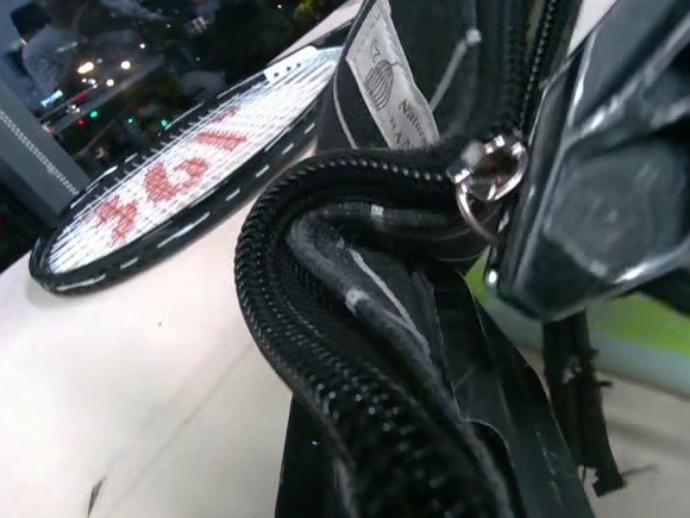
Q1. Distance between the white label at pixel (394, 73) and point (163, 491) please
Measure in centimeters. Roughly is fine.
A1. approx. 17 centimeters

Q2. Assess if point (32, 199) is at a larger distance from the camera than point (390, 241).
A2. yes

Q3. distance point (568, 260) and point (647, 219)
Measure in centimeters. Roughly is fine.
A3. approx. 1 centimeter

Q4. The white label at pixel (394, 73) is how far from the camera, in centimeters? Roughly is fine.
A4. approx. 9 centimeters

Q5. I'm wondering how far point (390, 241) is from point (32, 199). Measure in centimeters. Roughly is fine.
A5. approx. 74 centimeters

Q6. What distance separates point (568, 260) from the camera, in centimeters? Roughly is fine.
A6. approx. 6 centimeters

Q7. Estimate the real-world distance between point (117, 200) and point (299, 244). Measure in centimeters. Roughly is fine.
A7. approx. 41 centimeters

